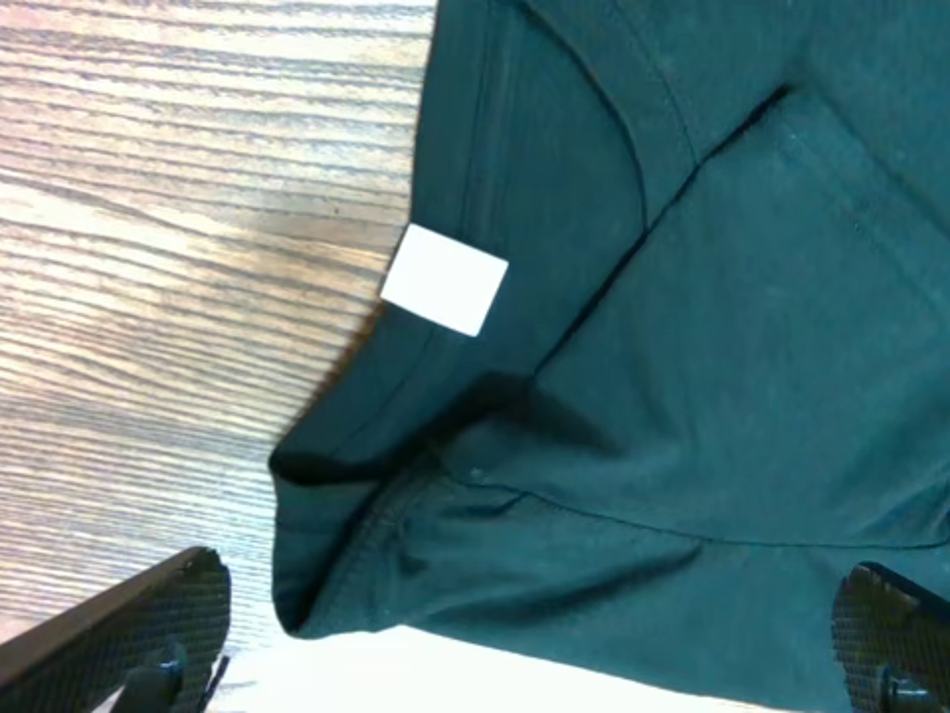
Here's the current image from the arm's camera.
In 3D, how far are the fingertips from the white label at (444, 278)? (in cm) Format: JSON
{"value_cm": 13.4}
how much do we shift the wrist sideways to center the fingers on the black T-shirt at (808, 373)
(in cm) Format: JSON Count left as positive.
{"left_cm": -10.0}
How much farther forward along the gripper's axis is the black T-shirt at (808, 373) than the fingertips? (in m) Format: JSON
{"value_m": 0.138}
